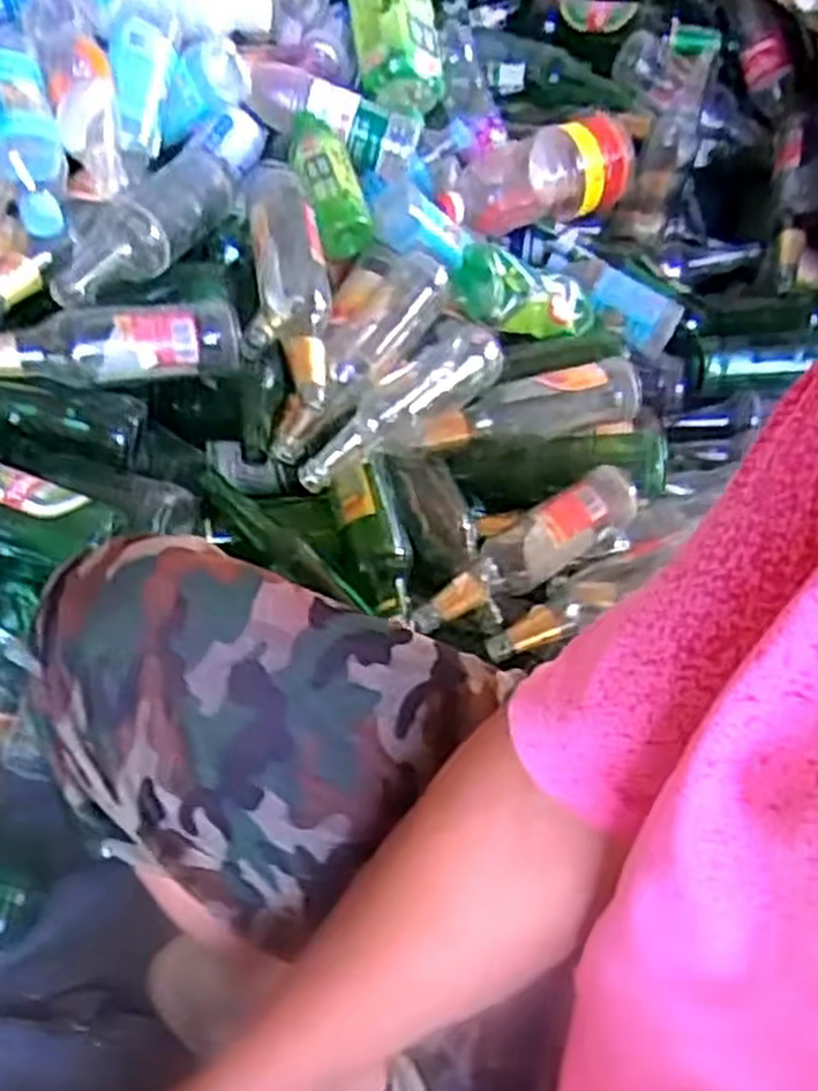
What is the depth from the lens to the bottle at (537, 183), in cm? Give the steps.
Opposite edges: (441, 205), (633, 141)
Actual span parallel to the image plane ≈ 24.0 cm
Span in pixels = √((633 - 441)² + (205 - 141)²) = 202 px
Focal length ≈ 890 px
Depth = focal length · actual span / span in pixels = 890 · 24.0 / 202 = 105.7 cm
